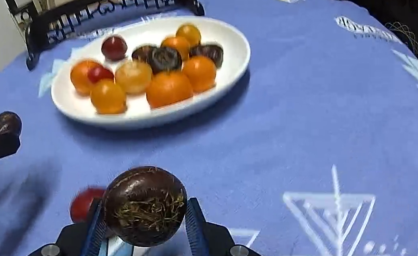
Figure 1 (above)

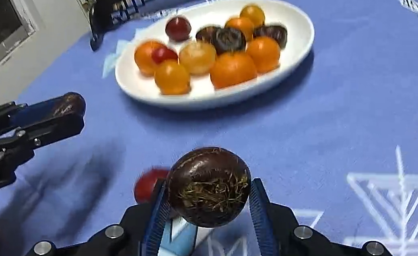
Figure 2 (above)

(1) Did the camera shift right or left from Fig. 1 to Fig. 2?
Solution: left
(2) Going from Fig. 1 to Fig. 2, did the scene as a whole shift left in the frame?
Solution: no
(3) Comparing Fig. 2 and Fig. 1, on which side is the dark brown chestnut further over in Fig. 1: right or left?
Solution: left
